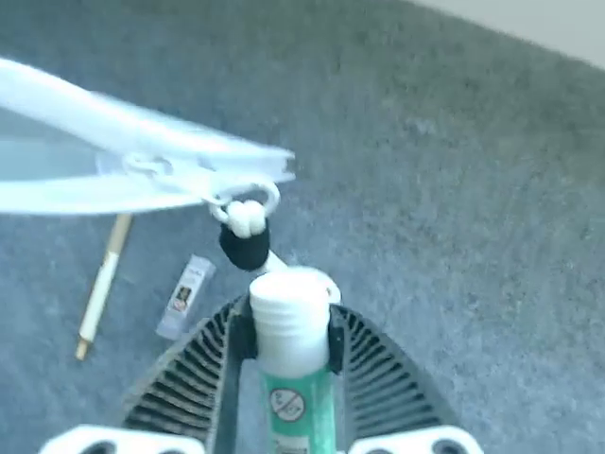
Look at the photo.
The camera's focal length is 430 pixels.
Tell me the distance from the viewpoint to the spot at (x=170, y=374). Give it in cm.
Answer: I'd estimate 9.3 cm.
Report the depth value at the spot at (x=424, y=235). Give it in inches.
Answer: The camera is 13.1 in from the spot at (x=424, y=235).
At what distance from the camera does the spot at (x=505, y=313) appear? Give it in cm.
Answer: Its depth is about 30.9 cm.
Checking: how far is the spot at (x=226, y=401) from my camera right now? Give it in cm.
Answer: About 9.0 cm from the camera.
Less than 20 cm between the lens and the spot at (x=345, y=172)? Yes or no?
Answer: no
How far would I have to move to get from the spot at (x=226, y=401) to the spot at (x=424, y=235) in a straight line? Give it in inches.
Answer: Just about 10.5 in.
